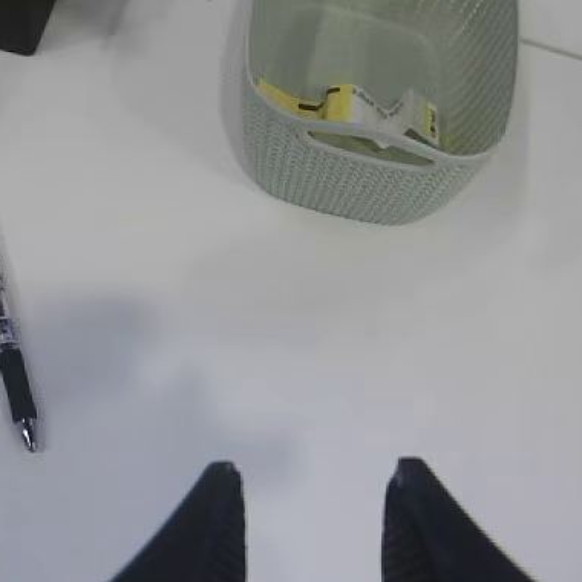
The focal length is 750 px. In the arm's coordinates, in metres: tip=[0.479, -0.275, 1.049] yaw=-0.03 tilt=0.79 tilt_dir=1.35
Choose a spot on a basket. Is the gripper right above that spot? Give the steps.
Basket: pixel (379, 170)
Going straight down, the gripper lands at: (198, 563)
Offset right in the picture ≈ 0.085 m
Offset up in the picture ≈ 0.199 m
Picture right, in the arm's axes = (cos(yaw), sin(yaw)) = (cos(-0.03), sin(-0.03)) = (1.000, -0.030)
Picture up, in the arm's axes = (-sin(yaw), cos(yaw)) = (0.030, 1.000)
Move = offset right · picture right + offset up · picture up = 0.085 · (1.000, -0.030) + 0.199 · (0.030, 1.000) = (0.091, 0.196) m
New position = tip + move = (0.479, -0.275) + (0.091, 0.196) = (0.570, -0.079) m
Length of the move = √(0.091² + 0.196²) = 0.216 m
Lined up (within 0.02 m)? 0.216 ≥ 0.02, so no
